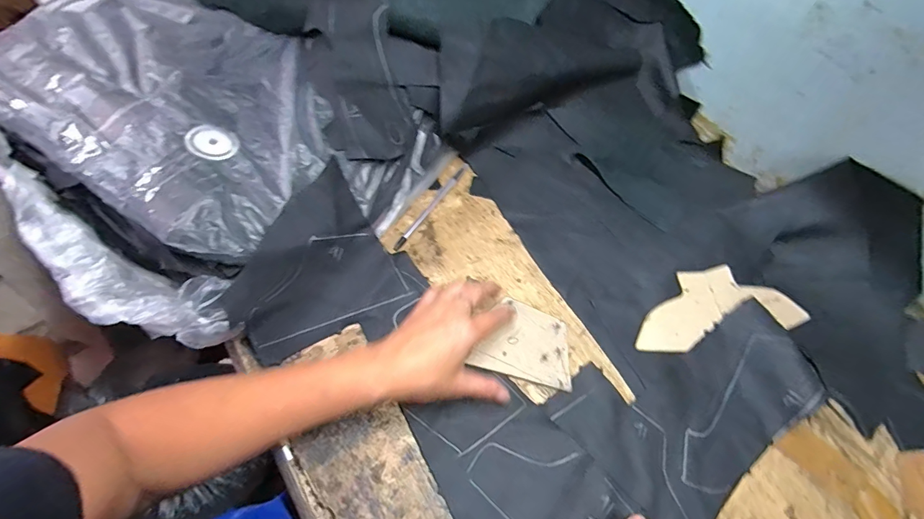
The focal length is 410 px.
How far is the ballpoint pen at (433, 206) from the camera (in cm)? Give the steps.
Edge pixels: (467, 164), (393, 251)
True size across the view ~ 13.2 cm
Size in pixels = sqrt((467 - 393)**2 + (251 - 164)**2) = 114 px
Depth = focal length * true size / size in pixels = 410 * 13.2 / 114 = 47.5 cm
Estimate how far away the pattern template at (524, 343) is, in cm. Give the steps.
Edge pixels: (466, 359), (571, 389)
True size across the view ~ 10.9 cm
Size in pixels = sqrt((571 - 466)**2 + (389 - 359)**2) = 109 px
Depth = focal length * true size / size in pixels = 410 * 10.9 / 109 = 41.0 cm
